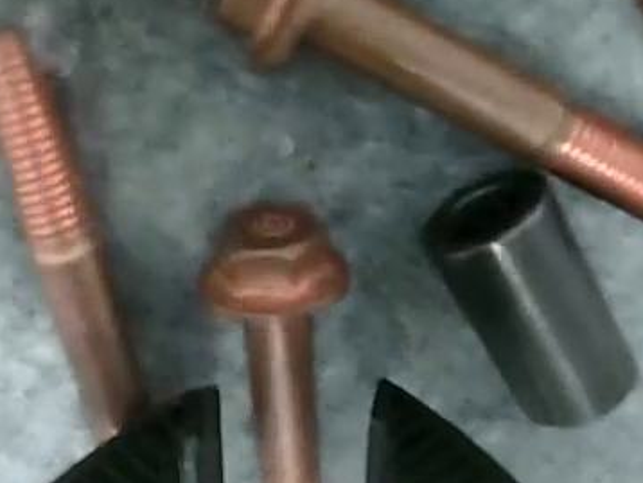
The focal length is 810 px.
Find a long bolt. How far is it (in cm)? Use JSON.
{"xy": [451, 78], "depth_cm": 9.3}
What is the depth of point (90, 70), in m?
0.10
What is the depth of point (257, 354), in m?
0.12
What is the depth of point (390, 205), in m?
0.11
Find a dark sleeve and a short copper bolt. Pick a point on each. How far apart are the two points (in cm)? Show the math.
Dark sleeve: pixel (528, 293), depth ≈ 10.1 cm
Short copper bolt: pixel (275, 365), depth ≈ 11.5 cm
Gap across the image ≈ 3.3 cm
Depth gap = 11.5 − 10.1 = 1.4 cm
Distance = √(gap across the image² + depth gap²) = √(3.3² + 1.4²) = 3.6 cm
